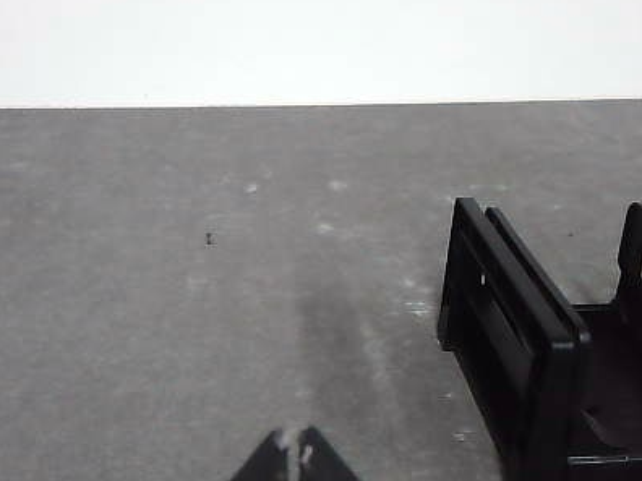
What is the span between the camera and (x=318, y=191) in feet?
1.773

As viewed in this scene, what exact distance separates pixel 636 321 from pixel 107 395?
252 millimetres

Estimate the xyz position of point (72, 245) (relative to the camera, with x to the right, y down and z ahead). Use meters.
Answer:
(-0.157, 0.003, 0.460)

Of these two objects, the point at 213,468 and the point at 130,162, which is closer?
the point at 213,468

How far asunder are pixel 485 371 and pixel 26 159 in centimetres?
42.5

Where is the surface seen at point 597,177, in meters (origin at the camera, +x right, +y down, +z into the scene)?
(0.210, -0.048, 0.574)

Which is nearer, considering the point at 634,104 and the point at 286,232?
the point at 286,232

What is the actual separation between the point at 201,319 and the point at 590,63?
1.712ft

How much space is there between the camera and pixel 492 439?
31.1 cm

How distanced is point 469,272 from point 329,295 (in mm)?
101

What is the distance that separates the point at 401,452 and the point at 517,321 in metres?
0.078

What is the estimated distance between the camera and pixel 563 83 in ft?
2.437

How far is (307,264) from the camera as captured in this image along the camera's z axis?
1.456 feet

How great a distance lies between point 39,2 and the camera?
667 millimetres

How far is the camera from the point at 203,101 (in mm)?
719

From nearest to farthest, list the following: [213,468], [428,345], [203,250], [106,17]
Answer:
[213,468] → [428,345] → [203,250] → [106,17]

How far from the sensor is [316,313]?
39.5 cm

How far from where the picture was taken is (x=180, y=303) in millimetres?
401

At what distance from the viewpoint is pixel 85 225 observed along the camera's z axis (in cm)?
48.4

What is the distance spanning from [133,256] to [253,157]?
0.590 feet

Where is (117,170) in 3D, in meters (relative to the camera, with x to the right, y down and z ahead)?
(-0.158, -0.054, 0.570)

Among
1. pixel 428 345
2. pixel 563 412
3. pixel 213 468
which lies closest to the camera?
pixel 563 412

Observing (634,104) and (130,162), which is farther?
(634,104)
